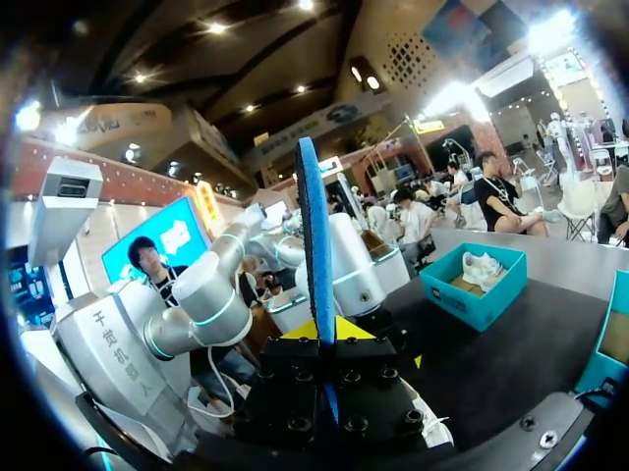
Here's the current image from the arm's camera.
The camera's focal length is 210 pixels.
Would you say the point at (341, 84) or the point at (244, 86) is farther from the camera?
From the camera's viewpoint, the farther of the point at (341, 84) and the point at (244, 86) is the point at (341, 84).
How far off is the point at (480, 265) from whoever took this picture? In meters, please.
The point at (480, 265) is at a depth of 0.66 meters.
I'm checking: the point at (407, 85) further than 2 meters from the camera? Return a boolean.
true
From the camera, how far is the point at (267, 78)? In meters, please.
In this image, the depth of the point at (267, 78) is roughly 4.31 meters.
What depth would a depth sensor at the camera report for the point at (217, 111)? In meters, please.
The point at (217, 111) sits 4.50 meters from the camera.
